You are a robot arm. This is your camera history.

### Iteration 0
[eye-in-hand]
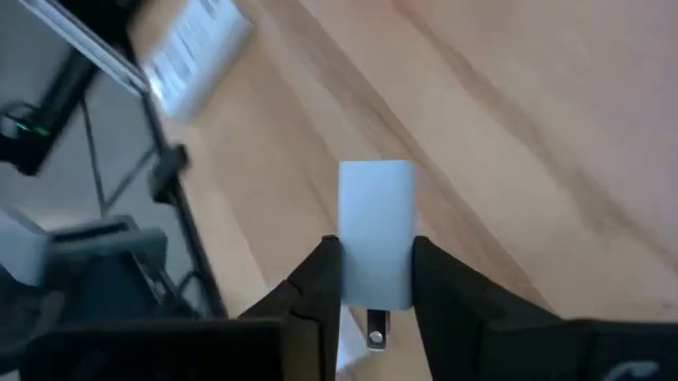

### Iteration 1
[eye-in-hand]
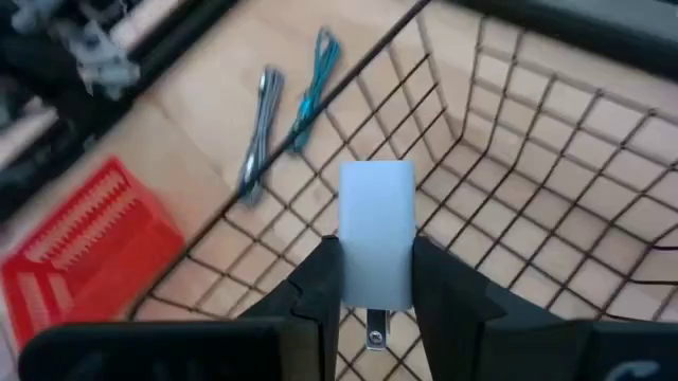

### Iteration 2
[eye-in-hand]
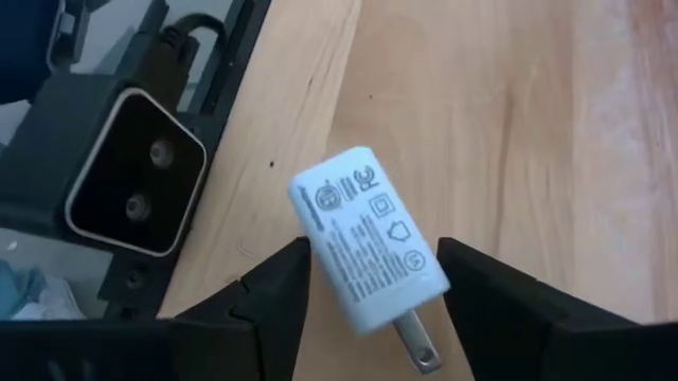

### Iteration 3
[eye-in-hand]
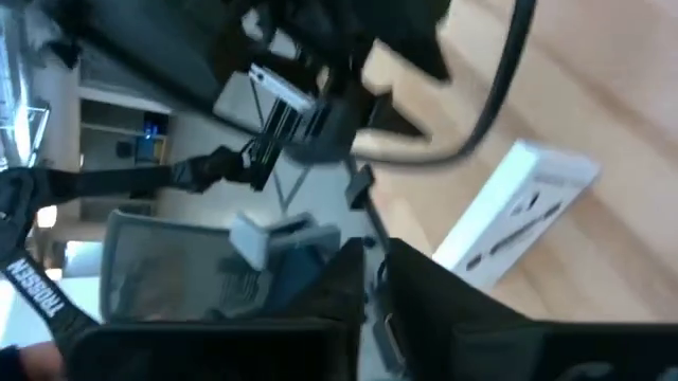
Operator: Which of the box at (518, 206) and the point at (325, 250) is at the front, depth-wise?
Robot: box at (518, 206)
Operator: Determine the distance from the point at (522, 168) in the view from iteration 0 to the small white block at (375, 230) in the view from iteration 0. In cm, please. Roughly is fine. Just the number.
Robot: 10
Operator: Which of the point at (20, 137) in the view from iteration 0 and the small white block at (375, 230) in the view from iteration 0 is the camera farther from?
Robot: point at (20, 137) in the view from iteration 0
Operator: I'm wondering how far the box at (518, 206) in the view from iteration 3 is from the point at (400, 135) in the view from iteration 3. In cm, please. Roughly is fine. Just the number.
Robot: 9
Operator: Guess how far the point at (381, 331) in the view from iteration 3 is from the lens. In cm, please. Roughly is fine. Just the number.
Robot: 31
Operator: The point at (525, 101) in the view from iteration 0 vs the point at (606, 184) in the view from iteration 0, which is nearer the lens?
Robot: point at (606, 184) in the view from iteration 0
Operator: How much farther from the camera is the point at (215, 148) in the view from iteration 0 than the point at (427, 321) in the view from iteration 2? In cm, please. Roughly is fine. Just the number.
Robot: 18
